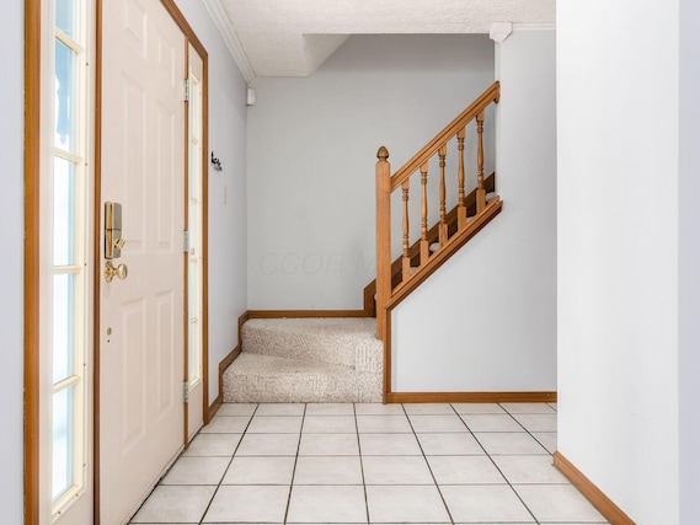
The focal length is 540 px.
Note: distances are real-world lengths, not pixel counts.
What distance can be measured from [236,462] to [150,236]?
1132mm

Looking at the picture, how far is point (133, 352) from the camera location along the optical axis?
201 centimetres

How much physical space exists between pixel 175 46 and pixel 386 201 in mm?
1586

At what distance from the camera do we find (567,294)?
7.70ft

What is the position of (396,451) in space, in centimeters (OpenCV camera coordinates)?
(23, 94, 268)

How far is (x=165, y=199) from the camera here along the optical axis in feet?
7.76

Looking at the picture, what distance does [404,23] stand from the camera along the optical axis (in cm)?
353

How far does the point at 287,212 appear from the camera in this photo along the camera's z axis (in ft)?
15.1

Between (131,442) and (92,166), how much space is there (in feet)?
3.33

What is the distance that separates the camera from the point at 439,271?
3530mm

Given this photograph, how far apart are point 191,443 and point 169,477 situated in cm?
43

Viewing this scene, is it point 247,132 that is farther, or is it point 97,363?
point 247,132

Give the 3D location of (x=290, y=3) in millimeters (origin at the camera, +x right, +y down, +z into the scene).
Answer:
(-348, -1525, 3171)

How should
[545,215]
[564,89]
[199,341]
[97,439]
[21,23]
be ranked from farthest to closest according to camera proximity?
[545,215] > [199,341] > [564,89] > [97,439] > [21,23]

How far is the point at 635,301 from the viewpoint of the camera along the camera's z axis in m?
1.79

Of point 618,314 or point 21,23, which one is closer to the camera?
point 21,23

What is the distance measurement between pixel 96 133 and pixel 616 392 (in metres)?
1.96

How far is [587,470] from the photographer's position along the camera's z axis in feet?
7.11

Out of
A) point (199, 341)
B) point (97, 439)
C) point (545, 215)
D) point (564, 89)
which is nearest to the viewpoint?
point (97, 439)

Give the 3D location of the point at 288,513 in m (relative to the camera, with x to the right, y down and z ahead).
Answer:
(-0.23, 0.95, 2.04)

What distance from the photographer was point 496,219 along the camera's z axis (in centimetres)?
356

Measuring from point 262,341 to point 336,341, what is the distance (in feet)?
2.11

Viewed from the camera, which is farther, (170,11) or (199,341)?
(199,341)
